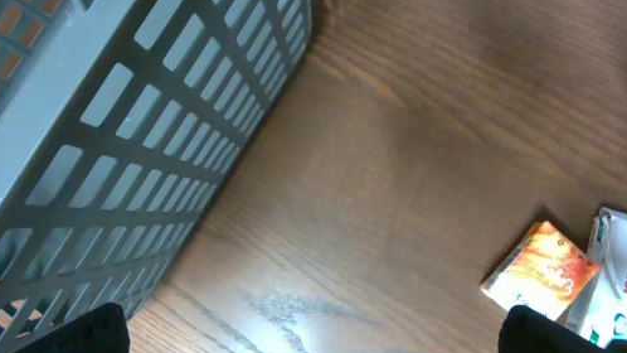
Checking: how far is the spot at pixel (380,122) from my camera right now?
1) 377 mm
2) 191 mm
1)
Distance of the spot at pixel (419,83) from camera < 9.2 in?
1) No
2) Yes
1)
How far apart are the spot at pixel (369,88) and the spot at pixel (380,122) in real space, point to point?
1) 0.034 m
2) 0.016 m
1)
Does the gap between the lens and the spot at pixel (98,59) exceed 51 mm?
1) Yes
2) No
1)
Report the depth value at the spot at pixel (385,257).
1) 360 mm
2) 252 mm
1)
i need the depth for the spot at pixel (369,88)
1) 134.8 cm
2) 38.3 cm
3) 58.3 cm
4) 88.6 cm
2)
